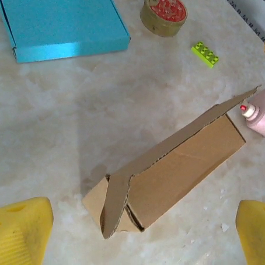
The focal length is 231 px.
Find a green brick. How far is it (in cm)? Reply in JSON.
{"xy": [205, 53], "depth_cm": 51.2}
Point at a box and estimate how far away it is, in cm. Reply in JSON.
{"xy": [181, 166], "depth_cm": 20.7}
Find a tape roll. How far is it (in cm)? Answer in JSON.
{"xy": [163, 13], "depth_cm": 47.6}
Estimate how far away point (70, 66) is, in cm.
39.0
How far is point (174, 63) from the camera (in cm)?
47.9
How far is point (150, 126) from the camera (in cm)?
39.4
